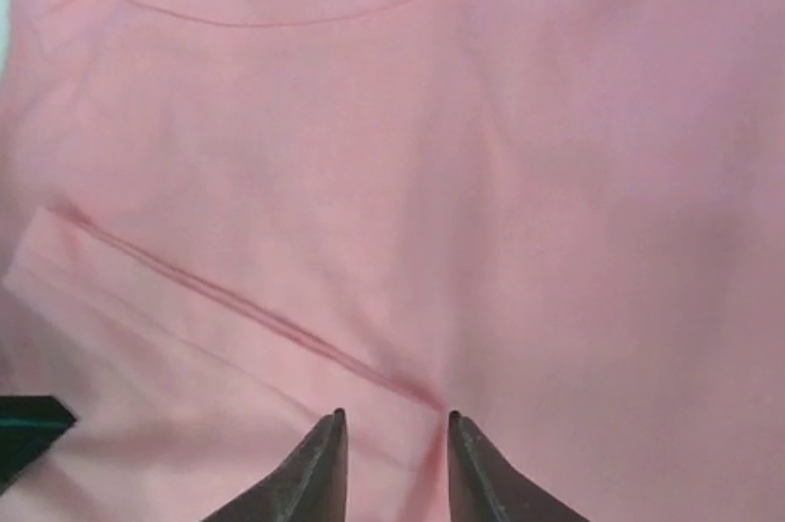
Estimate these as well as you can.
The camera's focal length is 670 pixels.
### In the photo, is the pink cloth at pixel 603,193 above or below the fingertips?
The pink cloth at pixel 603,193 appears above the fingertips in the photo.

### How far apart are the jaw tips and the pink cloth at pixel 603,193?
The gap is 8 centimeters.

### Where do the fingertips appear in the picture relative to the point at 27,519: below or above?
In the picture, the fingertips are above the point at 27,519.

